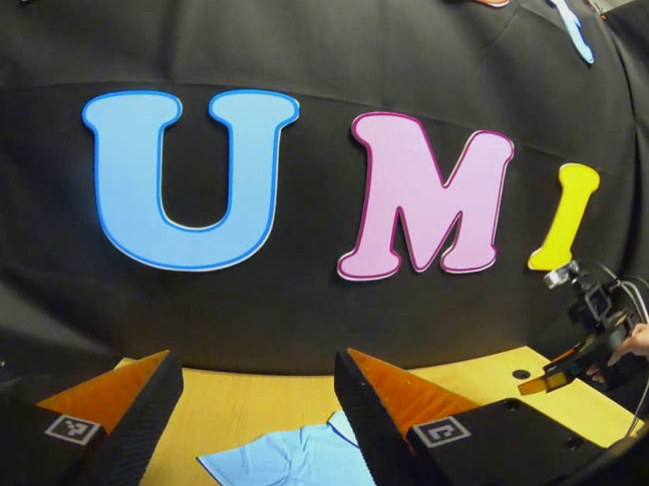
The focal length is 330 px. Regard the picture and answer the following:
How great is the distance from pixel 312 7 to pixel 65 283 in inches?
27.76

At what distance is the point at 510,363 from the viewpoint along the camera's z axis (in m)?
0.74

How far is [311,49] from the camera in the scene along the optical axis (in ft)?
1.30

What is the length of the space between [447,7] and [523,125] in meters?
0.30

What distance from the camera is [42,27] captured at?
259 mm

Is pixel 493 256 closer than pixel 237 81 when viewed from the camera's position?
No

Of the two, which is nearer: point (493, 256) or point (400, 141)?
point (400, 141)

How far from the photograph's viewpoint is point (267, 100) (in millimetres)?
401

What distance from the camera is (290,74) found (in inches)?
15.76

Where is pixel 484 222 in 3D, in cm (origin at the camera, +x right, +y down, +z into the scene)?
(30.8, -3.3, 55.0)

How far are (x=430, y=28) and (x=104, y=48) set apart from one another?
560 mm

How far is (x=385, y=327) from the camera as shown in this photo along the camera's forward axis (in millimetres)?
615

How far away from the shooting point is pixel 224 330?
0.55 metres

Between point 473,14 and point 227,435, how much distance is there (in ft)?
3.29

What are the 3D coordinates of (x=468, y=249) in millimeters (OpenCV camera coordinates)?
(278, 20, 565)

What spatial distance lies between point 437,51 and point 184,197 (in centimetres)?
51.2

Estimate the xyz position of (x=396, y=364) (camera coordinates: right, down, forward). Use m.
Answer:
(0.181, 0.326, 0.695)

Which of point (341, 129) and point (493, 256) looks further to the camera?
point (493, 256)

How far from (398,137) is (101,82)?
475mm

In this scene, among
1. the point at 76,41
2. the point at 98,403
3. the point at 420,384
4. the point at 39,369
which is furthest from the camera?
the point at 39,369

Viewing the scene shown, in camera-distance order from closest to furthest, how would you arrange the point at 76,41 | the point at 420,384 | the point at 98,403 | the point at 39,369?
the point at 98,403, the point at 420,384, the point at 76,41, the point at 39,369

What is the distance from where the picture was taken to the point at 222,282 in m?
0.50

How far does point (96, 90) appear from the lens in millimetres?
334
